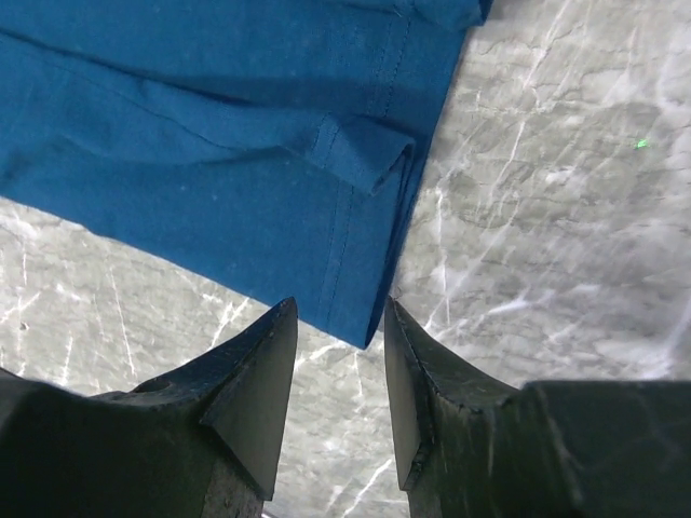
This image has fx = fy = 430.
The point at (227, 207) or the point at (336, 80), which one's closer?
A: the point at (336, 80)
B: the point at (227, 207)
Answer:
A
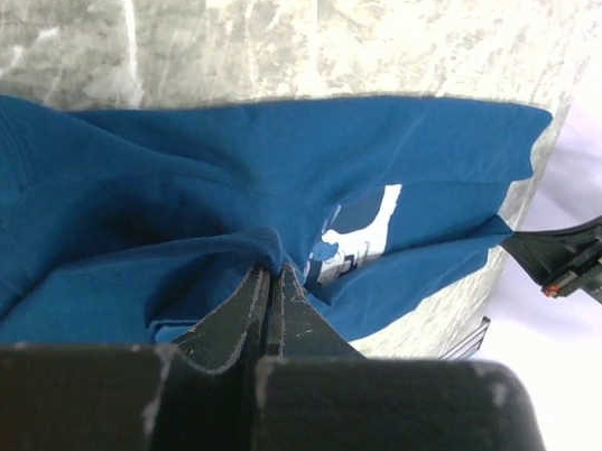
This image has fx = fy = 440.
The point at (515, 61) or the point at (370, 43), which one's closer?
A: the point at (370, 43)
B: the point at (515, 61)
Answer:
A
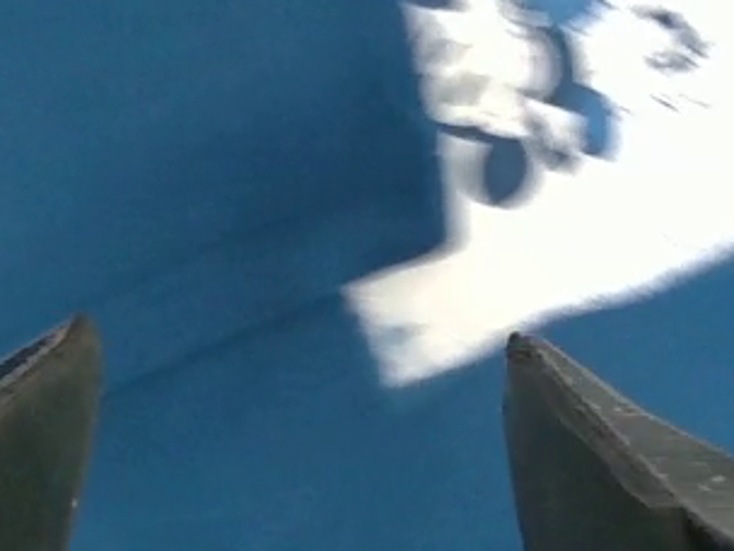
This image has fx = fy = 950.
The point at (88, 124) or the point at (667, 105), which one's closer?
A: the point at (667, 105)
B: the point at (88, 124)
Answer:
B
